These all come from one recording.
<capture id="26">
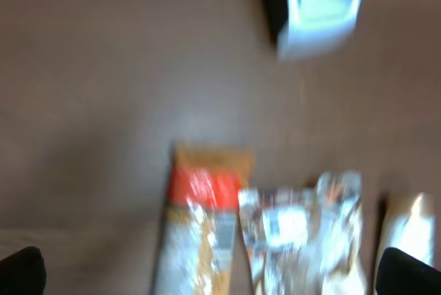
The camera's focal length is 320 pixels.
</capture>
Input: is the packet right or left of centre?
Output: Right.
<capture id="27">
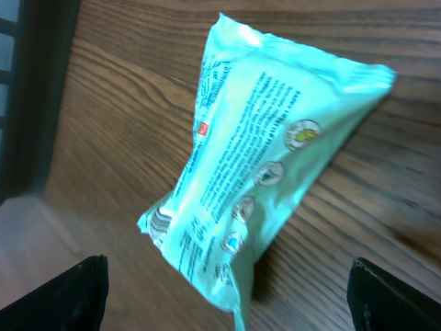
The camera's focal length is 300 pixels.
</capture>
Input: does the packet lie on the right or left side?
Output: Right.
